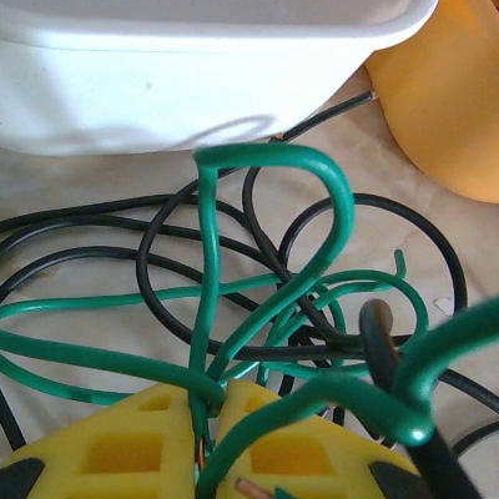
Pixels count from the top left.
Question: Along the approach axis only, how far from the fingertips to the white bin at (x=161, y=39)?
a: 6.6 centimetres
b: 3.9 centimetres
Answer: b

Question: In the wrist camera image, does the gripper need to move up or down to point straight at the white bin at (x=161, y=39)?
a: up
b: down
Answer: a

Question: what sideways move puts the gripper in line with the white bin at (x=161, y=39), in centimetres?
Answer: Left by 0.9 centimetres

